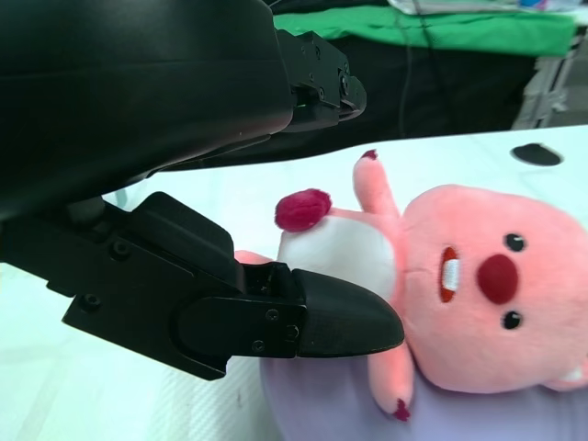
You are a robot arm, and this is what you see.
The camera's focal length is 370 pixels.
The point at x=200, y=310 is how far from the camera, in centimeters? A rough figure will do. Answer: 9 cm
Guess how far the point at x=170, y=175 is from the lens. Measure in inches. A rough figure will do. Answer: 18 in
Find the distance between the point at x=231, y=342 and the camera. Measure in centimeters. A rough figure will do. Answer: 9 cm
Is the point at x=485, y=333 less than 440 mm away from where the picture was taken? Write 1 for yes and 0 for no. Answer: 1
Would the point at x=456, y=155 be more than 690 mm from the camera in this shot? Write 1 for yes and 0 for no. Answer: 0
